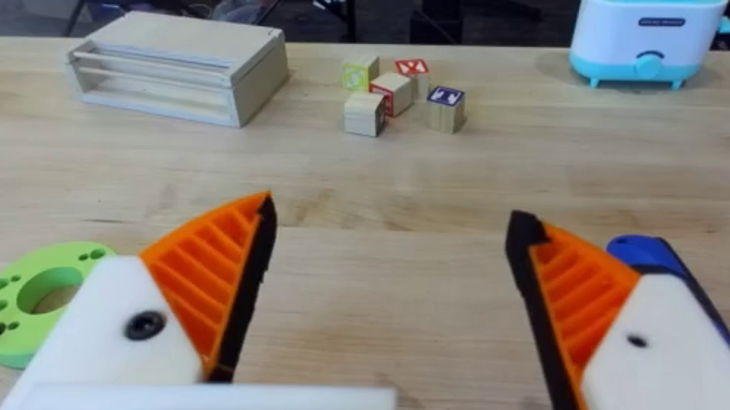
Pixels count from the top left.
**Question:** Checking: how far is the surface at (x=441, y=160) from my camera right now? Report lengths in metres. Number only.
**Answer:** 0.465

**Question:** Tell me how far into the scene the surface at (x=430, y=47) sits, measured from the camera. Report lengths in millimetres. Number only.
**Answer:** 625

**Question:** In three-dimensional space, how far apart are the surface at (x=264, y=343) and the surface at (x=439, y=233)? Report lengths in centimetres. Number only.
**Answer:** 14.7

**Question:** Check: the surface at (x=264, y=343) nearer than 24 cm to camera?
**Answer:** no

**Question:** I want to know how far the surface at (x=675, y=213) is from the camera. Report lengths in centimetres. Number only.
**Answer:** 40.6

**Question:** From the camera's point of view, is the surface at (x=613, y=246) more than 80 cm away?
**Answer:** no

